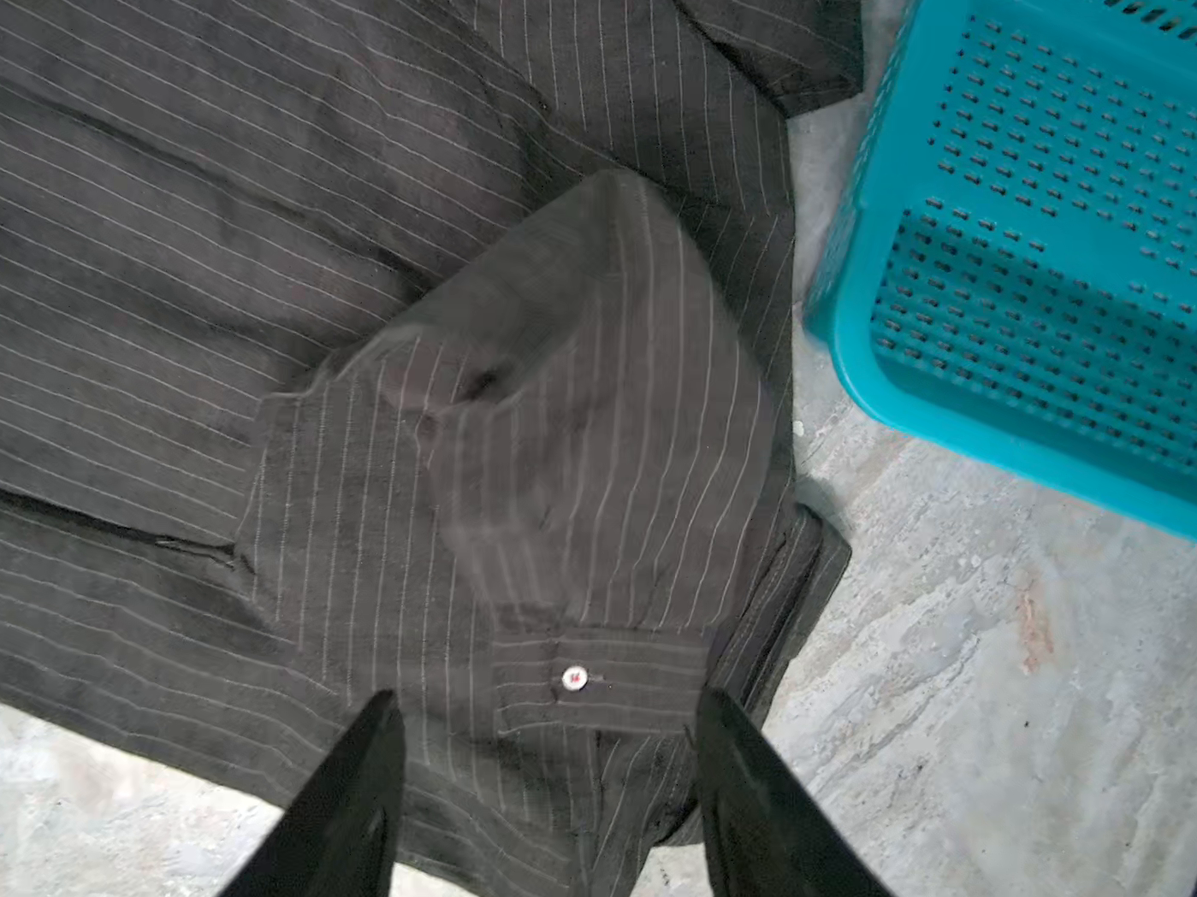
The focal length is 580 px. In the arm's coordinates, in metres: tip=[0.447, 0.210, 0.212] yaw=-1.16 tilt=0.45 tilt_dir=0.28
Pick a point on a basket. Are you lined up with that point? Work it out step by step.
Basket: at (1081, 292)
Going straight down, the gripper lands at: (508, 491)
Error right in the picture ≈ 0.301 m
Error up in the picture ≈ 0.093 m
Picture right, in the arm's axes = (cos(yaw), sin(yaw)) = (cos(-1.16), sin(-1.16)) = (0.399, -0.917)
Picture up, in the arm's axes = (-sin(yaw), cos(yaw)) = (0.917, 0.399)
Move = error right × picture right + error up × picture up = 0.301 × (0.399, -0.917) + 0.093 × (0.917, 0.399) = (0.205, -0.239) m
Target = tip + move = (0.447, 0.210) + (0.205, -0.239) = (0.652, -0.029) m
Distance to move = √(0.205² + (-0.239)²) = 0.315 m
Lined up (within 0.02 m)? 0.315 ≥ 0.02, so no
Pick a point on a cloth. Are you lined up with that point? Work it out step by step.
Cloth: at (116, 150)
Going straight down, the gripper lands at: (508, 491)
Error right in the picture ≈ -0.183 m
Error up in the picture ≈ 0.155 m
Picture right, in the arm's axes = (cos(yaw), sin(yaw)) = (cos(-1.16), sin(-1.16)) = (0.399, -0.917)
Picture up, in the arm's axes = (-sin(yaw), cos(yaw)) = (0.917, 0.399)
Move = error right × picture right + error up × picture up = -0.183 × (0.399, -0.917) + 0.155 × (0.917, 0.399) = (0.069, 0.230) m
Target = tip + move = (0.447, 0.210) + (0.069, 0.230) = (0.516, 0.440) m
Distance to move = √(0.069² + 0.230²) = 0.240 m
Lined up (within 0.02 m)? 0.240 ≥ 0.02, so no
